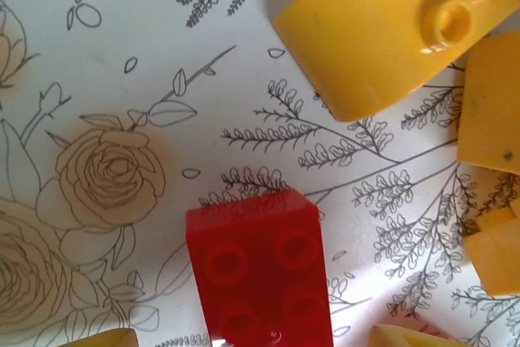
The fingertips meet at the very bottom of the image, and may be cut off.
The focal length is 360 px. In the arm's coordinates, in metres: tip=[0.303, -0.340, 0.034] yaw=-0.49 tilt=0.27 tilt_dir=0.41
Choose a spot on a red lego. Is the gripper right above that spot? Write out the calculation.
Red lego: pixel (255, 248)
Going straight down, the gripper lands at: (254, 342)
Gap right in the picture ≈ 0.000 m
Gap up in the picture ≈ 0.028 m
Picture right, in the arm's axes = (cos(yaw), sin(yaw)) = (cos(-0.49), sin(-0.49)) = (0.882, -0.471)
Picture up, in the arm's axes = (-sin(yaw), cos(yaw)) = (0.471, 0.882)
Move = gap right × picture right + gap up × picture up = 0.000 × (0.882, -0.471) + 0.028 × (0.471, 0.882) = (0.013, 0.025) m
Goal = tip + move = (0.303, -0.340) + (0.013, 0.025) = (0.316, -0.315) m
Distance to move = √(0.013² + 0.025²) = 0.028 m
Lined up (within 0.02 m)? 0.028 ≥ 0.02, so no
